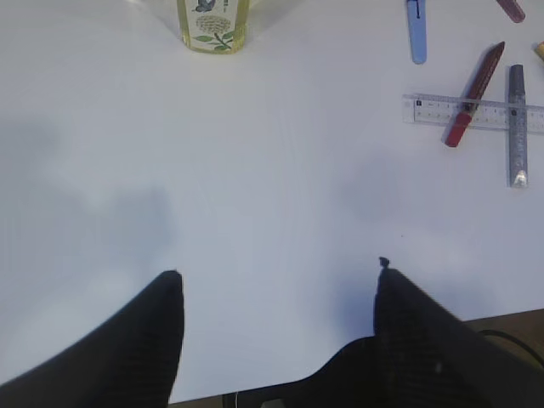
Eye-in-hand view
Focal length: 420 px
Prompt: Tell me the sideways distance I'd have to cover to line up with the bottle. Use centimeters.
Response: left by 5.5 centimetres

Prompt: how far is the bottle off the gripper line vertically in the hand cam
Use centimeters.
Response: up by 7.6 centimetres

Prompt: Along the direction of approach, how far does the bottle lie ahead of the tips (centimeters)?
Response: approximately 28.0 centimetres

